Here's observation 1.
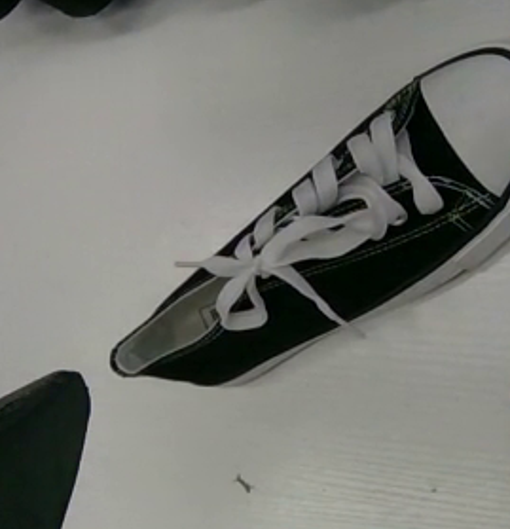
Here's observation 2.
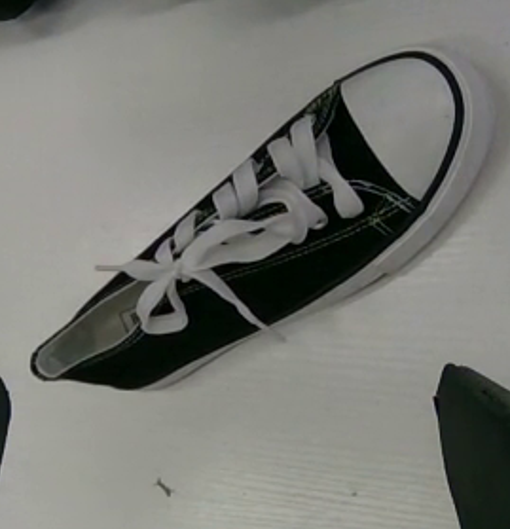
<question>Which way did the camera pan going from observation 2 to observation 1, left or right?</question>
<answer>left</answer>
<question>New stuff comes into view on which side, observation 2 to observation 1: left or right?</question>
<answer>left</answer>
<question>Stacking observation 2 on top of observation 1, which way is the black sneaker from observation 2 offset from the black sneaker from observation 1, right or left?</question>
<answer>left</answer>
